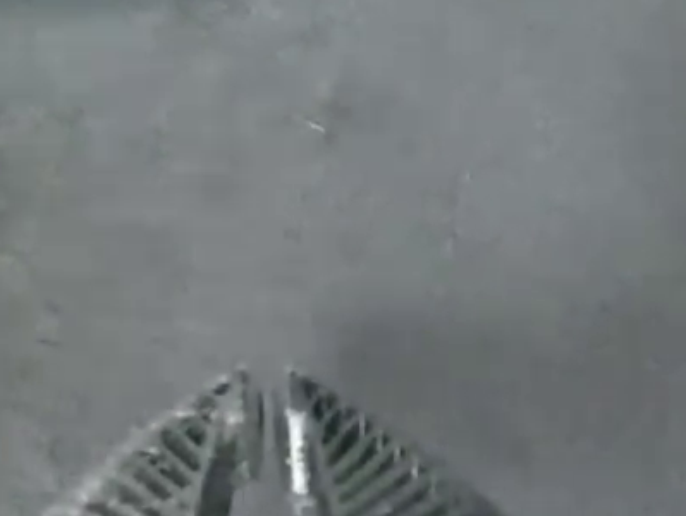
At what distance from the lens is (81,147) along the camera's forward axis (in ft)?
0.456

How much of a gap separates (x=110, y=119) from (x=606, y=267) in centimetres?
9.7

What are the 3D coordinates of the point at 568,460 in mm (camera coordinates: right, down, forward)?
(46, 41, 158)

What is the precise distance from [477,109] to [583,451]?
0.072 metres

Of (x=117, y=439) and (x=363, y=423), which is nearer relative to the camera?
(x=363, y=423)

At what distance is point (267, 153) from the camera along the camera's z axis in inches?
5.64

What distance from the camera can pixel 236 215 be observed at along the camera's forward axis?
5.67 inches

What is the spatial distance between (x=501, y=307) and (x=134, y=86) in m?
0.080

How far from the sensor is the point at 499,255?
15.1cm

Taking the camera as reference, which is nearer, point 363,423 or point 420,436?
point 363,423

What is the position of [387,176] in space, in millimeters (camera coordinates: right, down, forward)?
(8, -15, 147)

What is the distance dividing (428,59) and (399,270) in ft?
0.129

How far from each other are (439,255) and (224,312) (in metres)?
0.042

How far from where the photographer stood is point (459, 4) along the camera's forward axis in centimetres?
14.4

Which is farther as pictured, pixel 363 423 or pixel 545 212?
pixel 545 212

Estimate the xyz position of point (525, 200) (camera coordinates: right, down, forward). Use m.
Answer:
(0.035, -0.011, 0.150)

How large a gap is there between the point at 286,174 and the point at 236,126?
0.012 m

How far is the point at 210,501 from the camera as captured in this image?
0.100m

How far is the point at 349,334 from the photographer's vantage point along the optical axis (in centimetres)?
14.9

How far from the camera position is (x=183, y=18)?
5.45 inches

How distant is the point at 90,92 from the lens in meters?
0.138
